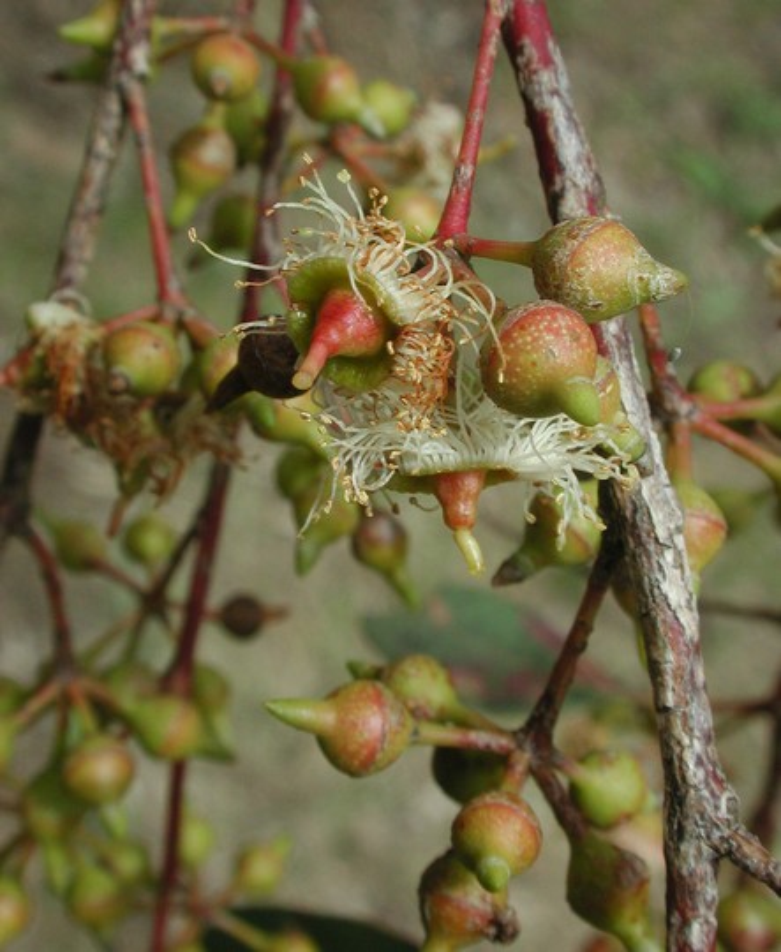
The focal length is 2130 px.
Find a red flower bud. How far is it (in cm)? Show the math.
Location: (353, 725)
Opposite edges: (267, 706), (409, 737)
Size in the image = sqrt((409 - 267)**2 + (737 - 706)**2) = 145 px
Actual size ~ 1.4 cm
Distance from the camera = focal length * actual size / size in the image = 2130 * 1.4 / 145 = 20.6 cm
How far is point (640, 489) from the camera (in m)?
0.19
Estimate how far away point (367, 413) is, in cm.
19.6
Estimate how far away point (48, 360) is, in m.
0.24
